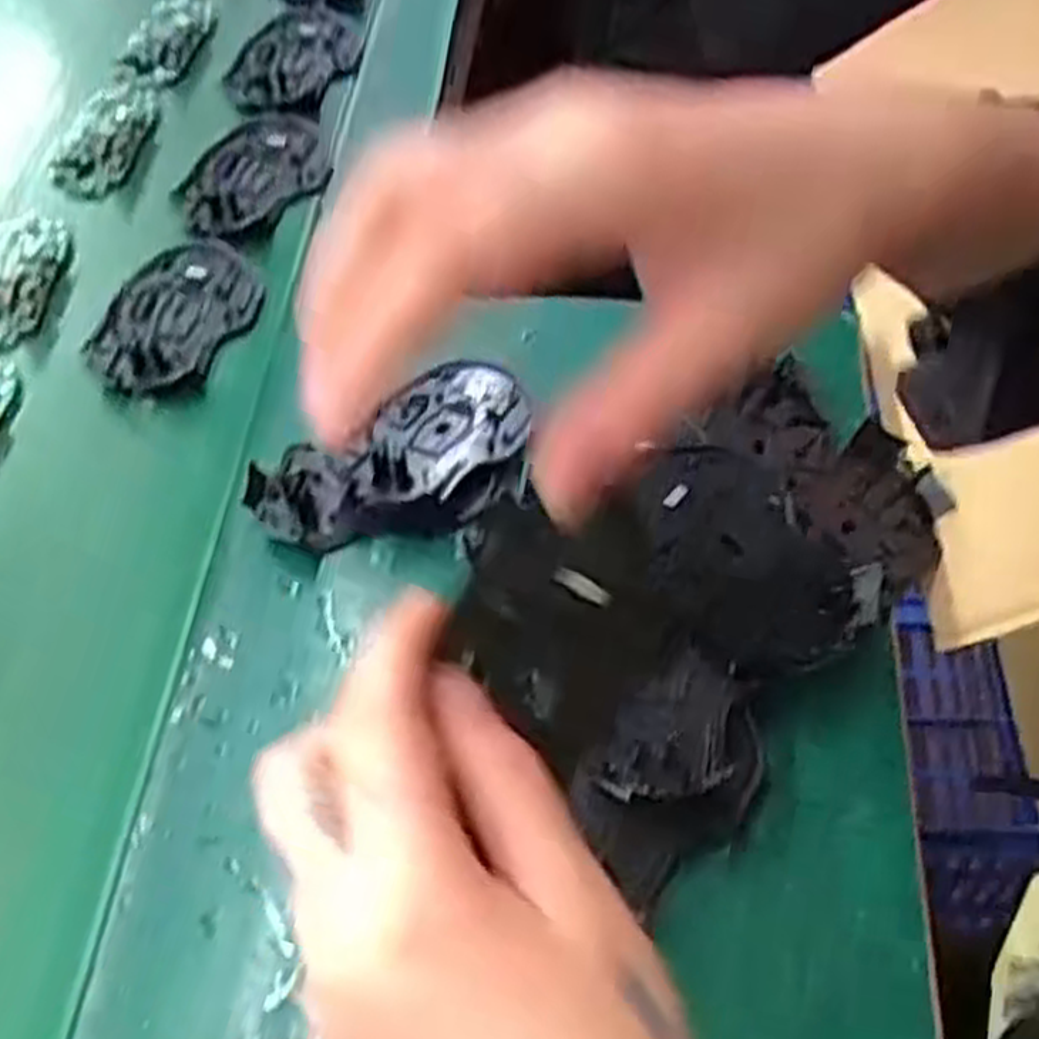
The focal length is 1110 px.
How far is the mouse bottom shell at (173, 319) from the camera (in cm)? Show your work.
Opposite edges: (235, 248), (109, 393)
Actual span ≈ 10.1 cm
Span in the image = sqrt((235 - 109)^2 + (393 - 248)^2) = 192 px
Depth = focal length * actual span / span in the image = 1110 * 10.1 / 192 = 58.4 cm
